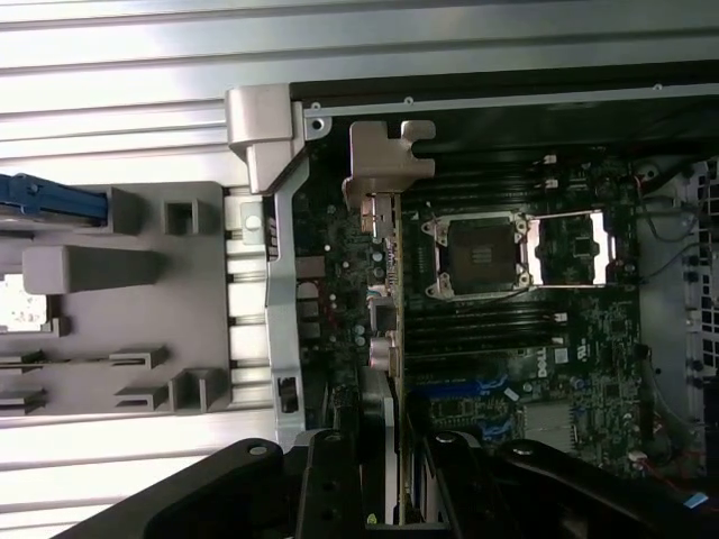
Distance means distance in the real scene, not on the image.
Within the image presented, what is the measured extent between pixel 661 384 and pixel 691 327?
6.1 centimetres

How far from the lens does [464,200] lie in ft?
1.268

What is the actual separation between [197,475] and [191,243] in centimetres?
33.7

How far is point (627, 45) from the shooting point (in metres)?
0.398

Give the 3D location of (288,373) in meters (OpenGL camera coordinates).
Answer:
(-0.038, -0.053, -0.239)

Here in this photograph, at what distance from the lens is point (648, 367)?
1.336ft

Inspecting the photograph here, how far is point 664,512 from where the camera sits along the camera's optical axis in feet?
0.254

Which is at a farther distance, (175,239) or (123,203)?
(175,239)

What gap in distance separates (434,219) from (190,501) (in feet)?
1.093

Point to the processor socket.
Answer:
(479,255)

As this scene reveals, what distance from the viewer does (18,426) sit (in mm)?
406

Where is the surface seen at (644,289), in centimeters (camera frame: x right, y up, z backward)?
(26.7, -1.3, -40.9)

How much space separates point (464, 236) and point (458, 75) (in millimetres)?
174

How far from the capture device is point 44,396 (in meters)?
0.399

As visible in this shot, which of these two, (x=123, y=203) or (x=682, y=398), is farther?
(x=682, y=398)

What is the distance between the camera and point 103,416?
0.406 m

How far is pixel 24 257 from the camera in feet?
0.845

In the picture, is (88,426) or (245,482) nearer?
(245,482)
